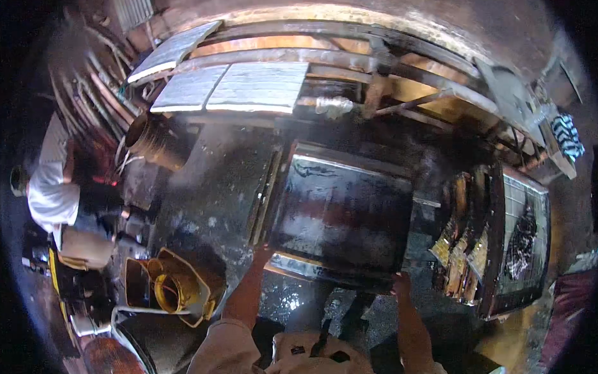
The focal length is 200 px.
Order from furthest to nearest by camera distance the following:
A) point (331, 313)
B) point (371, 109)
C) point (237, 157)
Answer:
point (237, 157), point (331, 313), point (371, 109)

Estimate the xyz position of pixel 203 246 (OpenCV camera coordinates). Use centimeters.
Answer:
(-75.4, 46.6, 137.7)

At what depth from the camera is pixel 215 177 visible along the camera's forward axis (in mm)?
1502

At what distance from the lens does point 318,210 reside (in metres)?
0.739

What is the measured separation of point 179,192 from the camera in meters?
1.496

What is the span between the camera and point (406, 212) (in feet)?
2.307

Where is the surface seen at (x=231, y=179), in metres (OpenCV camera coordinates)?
(-0.524, -0.062, 1.476)

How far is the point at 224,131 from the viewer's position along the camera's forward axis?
1.591m

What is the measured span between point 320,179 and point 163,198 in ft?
5.024

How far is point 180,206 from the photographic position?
1465mm

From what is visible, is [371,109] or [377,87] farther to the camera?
[371,109]

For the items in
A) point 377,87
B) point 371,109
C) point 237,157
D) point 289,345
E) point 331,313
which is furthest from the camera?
point 237,157

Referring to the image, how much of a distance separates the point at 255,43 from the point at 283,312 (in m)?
1.898

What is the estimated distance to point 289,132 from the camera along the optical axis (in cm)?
126.3

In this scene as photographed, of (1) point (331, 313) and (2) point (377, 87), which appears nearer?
(2) point (377, 87)

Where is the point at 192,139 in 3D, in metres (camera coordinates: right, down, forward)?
(-0.968, -0.431, 1.562)

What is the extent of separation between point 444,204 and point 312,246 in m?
1.094

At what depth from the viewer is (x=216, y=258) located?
1.334 metres

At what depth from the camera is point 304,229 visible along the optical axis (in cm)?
72.5

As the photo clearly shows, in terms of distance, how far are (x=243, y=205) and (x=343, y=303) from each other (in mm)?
993

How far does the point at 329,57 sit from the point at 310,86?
0.665 meters

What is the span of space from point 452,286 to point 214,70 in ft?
5.897
